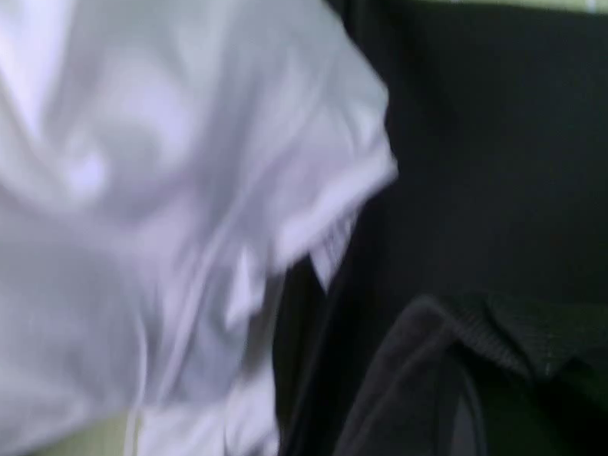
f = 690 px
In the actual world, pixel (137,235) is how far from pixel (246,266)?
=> 3.2 centimeters
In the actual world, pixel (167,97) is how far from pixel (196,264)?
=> 4.8 centimeters
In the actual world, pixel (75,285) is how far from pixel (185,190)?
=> 3.3 centimeters
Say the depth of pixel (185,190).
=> 15.8 centimeters
